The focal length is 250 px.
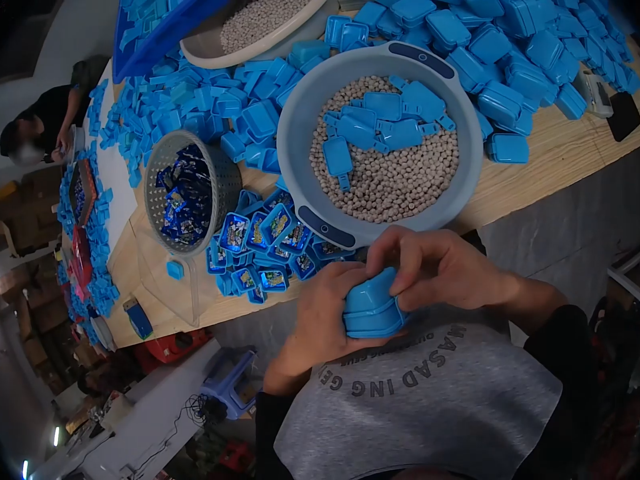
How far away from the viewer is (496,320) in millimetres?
286

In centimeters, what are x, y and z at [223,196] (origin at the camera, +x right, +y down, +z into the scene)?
(-15.9, -7.3, 37.9)

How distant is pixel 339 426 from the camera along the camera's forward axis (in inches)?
7.12

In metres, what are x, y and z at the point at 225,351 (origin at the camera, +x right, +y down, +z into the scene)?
(-0.833, 0.963, 1.883)

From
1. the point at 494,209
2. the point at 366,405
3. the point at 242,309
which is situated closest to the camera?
the point at 366,405

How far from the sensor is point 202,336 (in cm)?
176.6

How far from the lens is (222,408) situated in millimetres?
1313

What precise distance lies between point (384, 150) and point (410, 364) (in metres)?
0.272

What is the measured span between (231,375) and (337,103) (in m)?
1.647

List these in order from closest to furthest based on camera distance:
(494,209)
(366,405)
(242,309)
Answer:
(366,405) < (494,209) < (242,309)

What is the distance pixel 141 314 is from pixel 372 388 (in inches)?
41.29

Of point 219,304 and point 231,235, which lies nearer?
point 231,235

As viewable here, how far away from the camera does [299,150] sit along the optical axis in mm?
334

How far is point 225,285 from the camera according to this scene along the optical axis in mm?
496

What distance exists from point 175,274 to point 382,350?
1.963 feet

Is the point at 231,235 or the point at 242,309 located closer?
the point at 231,235

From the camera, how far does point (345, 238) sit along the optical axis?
31.3 centimetres

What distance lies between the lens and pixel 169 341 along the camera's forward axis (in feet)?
4.882

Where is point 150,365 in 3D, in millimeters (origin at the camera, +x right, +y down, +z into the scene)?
(-1574, 1124, 1637)

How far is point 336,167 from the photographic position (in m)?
0.352

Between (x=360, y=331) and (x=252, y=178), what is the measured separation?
35.4cm

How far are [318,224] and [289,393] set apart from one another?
23.4 centimetres
